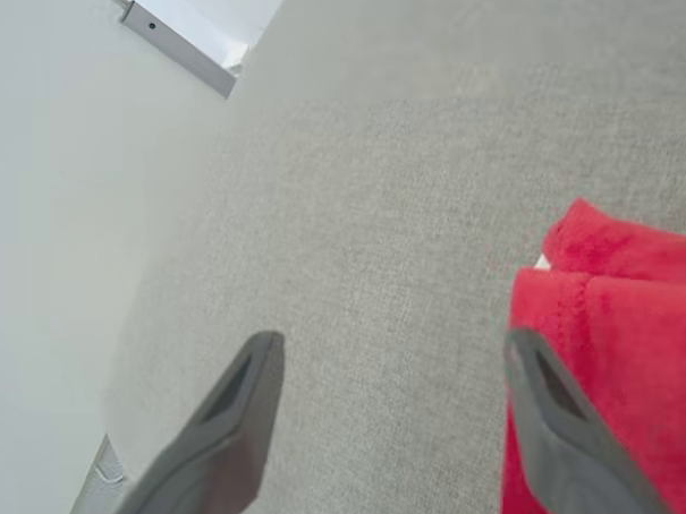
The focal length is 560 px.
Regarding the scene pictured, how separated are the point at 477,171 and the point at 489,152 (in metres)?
0.01

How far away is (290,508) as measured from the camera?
26.2cm

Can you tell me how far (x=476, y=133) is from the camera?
27.3cm

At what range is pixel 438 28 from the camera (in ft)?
1.19

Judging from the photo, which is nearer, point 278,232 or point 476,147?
point 476,147

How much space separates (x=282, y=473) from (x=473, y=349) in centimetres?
13.1

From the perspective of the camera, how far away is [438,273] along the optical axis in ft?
0.81

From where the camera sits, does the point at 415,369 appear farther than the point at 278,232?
No

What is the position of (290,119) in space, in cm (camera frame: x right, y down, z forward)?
(-4.0, -10.7, 46.4)

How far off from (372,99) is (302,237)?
0.336ft

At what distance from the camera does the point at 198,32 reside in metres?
0.97

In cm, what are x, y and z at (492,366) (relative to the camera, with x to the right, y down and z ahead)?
(5.5, 4.0, 19.9)

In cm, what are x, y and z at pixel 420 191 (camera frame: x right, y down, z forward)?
(3.9, -3.3, 28.7)

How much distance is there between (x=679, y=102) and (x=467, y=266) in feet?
0.32

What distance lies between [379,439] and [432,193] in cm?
12.3

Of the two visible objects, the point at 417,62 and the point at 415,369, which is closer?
the point at 415,369

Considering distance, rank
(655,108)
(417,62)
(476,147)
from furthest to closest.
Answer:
(417,62)
(476,147)
(655,108)

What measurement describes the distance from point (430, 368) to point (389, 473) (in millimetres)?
47

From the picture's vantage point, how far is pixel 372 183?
0.33 m

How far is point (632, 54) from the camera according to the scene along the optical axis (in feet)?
0.72

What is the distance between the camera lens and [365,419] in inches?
9.64

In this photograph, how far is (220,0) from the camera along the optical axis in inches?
35.10

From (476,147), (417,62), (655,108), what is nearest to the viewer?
(655,108)
